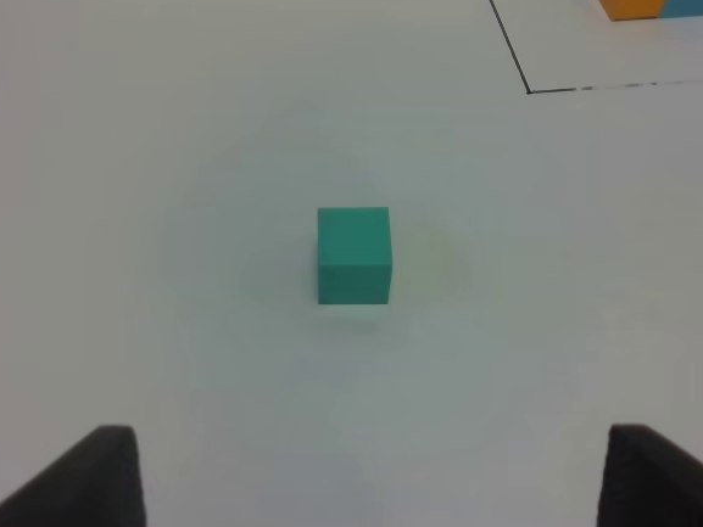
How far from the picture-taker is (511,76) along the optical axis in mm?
543

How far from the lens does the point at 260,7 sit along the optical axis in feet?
1.938

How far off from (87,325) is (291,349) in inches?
4.56

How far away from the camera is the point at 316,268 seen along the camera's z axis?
1.444 ft

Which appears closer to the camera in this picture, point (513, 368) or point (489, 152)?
point (513, 368)

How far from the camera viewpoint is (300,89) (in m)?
0.534

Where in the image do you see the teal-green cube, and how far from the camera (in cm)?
(352, 257), 39.7 cm

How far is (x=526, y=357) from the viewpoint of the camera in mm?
405

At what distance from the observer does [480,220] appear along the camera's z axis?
0.462 m

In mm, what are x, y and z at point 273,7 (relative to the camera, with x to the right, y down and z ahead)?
(-62, -203, 591)

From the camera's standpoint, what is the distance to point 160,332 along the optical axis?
0.413 meters

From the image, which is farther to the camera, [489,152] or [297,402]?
[489,152]

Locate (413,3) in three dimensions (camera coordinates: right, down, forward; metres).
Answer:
(0.050, -0.209, 0.596)

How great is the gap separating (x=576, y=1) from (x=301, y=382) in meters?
0.398

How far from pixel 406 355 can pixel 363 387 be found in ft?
0.100

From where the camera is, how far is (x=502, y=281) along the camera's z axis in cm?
43.5

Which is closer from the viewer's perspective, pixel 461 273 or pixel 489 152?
pixel 461 273

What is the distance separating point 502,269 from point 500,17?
0.805 ft
